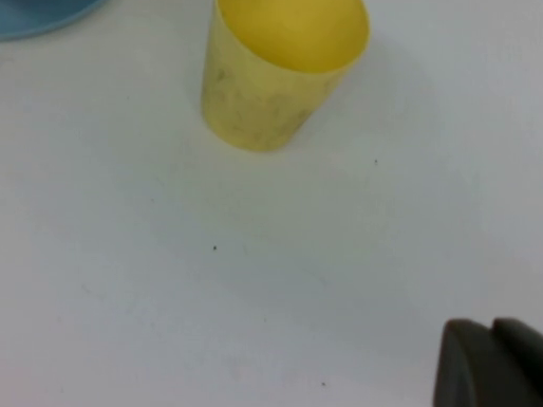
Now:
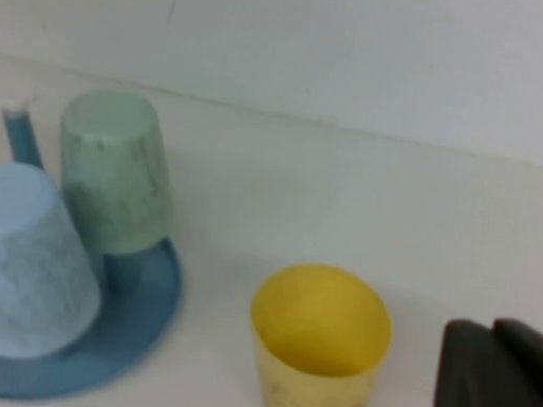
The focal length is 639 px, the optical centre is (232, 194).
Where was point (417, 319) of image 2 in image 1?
[377, 58]
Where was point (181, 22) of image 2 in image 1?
out of view
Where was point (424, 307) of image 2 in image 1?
[387, 48]
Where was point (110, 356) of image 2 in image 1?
[36, 9]
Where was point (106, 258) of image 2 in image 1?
out of view
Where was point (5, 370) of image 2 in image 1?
out of view
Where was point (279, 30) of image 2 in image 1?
out of view
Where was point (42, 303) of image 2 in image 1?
out of view
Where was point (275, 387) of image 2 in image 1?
[222, 73]
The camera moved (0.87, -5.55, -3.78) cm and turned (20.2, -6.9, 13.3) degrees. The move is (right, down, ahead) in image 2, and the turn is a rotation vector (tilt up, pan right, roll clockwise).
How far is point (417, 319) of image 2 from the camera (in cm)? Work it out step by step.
Match in image 1: (377, 58)
Lens distortion: small
With the camera's turn undone = (377, 58) rotated by (-20.2, 6.9, -13.3) degrees = (447, 244)
Parallax in y = 244 - 319 = -75 px
Pixels from centre = 244 - 194 = 50 px
Depth = (focal length × move down - pixels from centre × move ahead) / parallax = (639 × (-5.55) - 50 × (-3.78)) / (-75) = (-3546.45 - (-189)) / (-75) = -3357.45 / (-75) = 44.8 cm
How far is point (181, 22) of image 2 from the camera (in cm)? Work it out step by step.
Match in image 1: out of view, so can't triangulate
Depth by eye ≈ 61.7 cm
